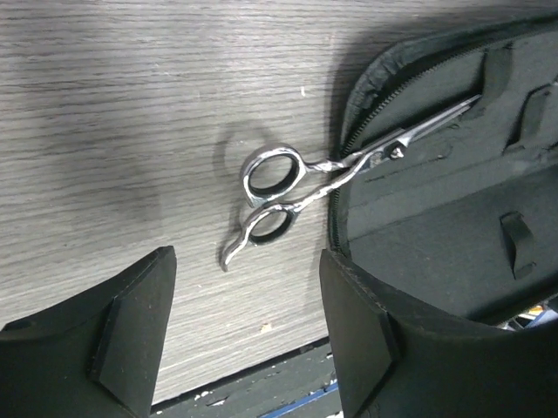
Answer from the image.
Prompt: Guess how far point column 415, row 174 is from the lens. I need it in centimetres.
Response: Point column 415, row 174 sits about 21.4 cm away.

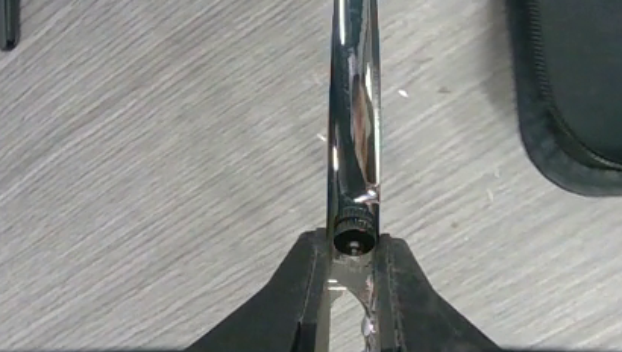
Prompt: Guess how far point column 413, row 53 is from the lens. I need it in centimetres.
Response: Point column 413, row 53 sits about 23.5 cm away.

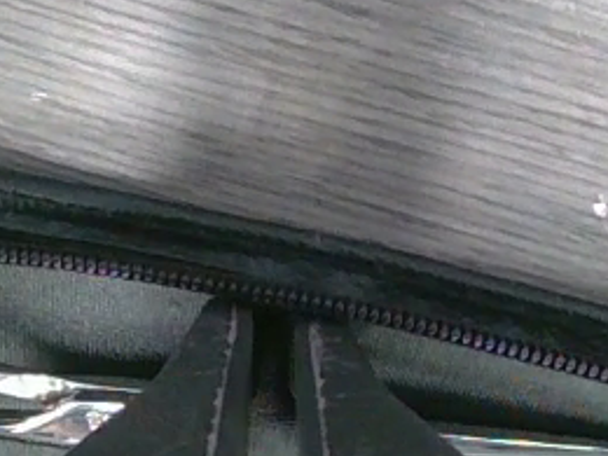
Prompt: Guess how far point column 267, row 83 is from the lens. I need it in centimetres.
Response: Point column 267, row 83 sits about 13.2 cm away.

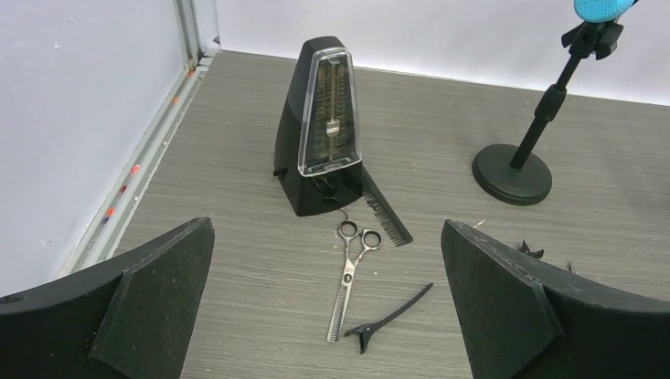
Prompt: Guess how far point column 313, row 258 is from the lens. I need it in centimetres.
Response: Point column 313, row 258 sits about 45.2 cm away.

